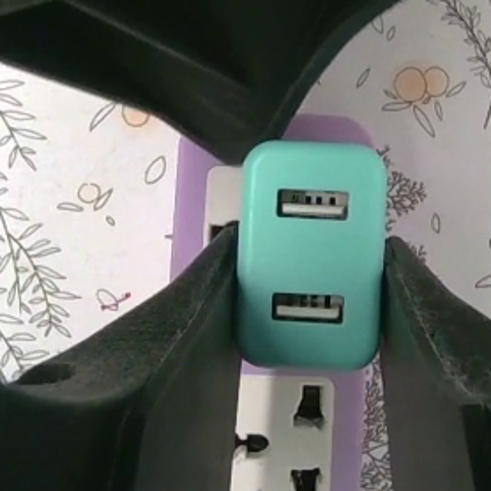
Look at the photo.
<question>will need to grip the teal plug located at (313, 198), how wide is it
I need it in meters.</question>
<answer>Best guess: 0.025 m.</answer>
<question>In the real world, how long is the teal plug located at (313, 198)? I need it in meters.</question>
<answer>I'd guess 0.038 m.</answer>
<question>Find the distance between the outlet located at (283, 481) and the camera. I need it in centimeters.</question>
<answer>Depth: 16.2 cm.</answer>
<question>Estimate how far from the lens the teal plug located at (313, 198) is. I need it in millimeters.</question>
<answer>The teal plug located at (313, 198) sits about 121 mm away.</answer>
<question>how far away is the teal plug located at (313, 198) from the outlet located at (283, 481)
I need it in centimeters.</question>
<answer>They're about 8.0 cm apart.</answer>
